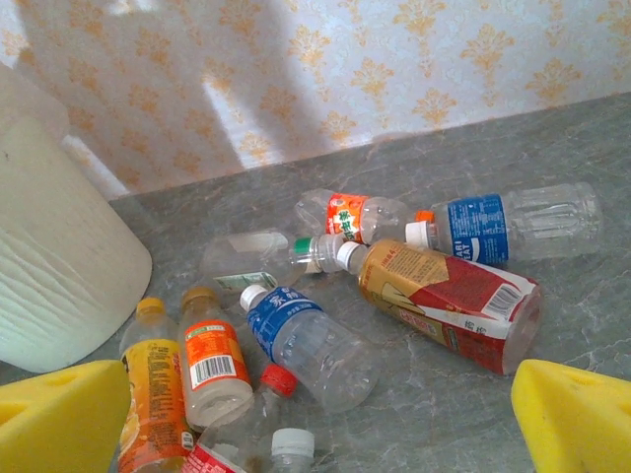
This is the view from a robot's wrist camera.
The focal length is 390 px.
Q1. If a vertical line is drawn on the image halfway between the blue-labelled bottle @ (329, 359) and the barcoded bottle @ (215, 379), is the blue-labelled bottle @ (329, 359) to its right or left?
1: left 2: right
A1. 2

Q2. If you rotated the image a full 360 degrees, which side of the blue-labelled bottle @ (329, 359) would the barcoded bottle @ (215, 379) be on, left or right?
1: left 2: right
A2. 1

